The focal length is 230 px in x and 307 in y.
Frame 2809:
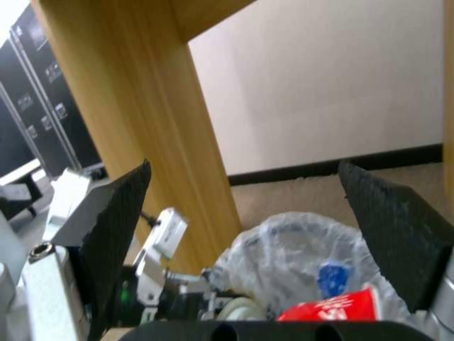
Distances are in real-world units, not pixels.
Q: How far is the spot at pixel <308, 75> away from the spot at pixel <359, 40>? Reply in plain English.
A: distance from the spot at pixel <308, 75> to the spot at pixel <359, 40> is roughly 16.9 centimetres
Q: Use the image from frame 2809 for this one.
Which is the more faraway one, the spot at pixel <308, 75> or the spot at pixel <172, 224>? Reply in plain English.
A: In terms of distance to the camera, between the spot at pixel <308, 75> and the spot at pixel <172, 224> the larger belongs to the spot at pixel <308, 75>.
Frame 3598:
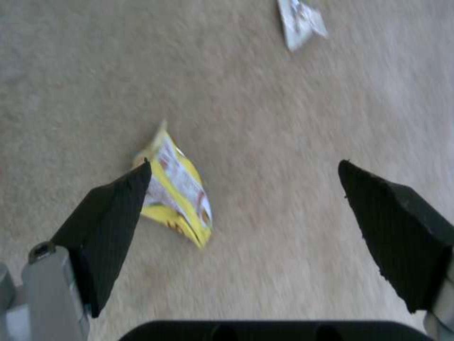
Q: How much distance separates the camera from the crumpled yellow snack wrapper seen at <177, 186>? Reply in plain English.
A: Seen from the camera, the crumpled yellow snack wrapper seen at <177, 186> lies at a depth of 22.5 centimetres.
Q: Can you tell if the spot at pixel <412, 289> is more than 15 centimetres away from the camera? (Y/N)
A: N.
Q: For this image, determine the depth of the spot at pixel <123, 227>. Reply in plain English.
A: The depth of the spot at pixel <123, 227> is 9.1 centimetres.
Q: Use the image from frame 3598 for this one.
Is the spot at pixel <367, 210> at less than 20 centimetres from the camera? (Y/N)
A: Y.
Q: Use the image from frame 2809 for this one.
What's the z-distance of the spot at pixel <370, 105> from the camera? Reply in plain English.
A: The camera depth at the spot at pixel <370, 105> is 76.7 centimetres.
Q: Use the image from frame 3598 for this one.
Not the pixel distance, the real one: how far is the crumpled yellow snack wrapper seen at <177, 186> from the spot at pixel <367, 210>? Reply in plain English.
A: A straight line from the crumpled yellow snack wrapper seen at <177, 186> to the spot at pixel <367, 210> would be 16.7 centimetres long.
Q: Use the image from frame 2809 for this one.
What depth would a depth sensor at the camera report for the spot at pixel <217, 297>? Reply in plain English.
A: The camera depth at the spot at pixel <217, 297> is 24.5 centimetres.
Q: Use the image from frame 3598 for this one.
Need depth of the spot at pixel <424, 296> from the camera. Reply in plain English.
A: The camera depth at the spot at pixel <424, 296> is 7.4 centimetres.
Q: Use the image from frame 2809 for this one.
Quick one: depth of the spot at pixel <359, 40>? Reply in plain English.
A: Measured from the camera, the spot at pixel <359, 40> is 71.5 centimetres away.
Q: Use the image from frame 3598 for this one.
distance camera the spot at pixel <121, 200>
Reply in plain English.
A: The z-distance from the camera to the spot at pixel <121, 200> is 9.0 centimetres.
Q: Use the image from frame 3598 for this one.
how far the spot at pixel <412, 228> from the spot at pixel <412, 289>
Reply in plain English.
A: The real-world distance between the spot at pixel <412, 228> and the spot at pixel <412, 289> is approximately 1.6 centimetres.
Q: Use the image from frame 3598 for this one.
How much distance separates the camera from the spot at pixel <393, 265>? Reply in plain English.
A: The camera's distance to the spot at pixel <393, 265> comes out to 8.6 centimetres.
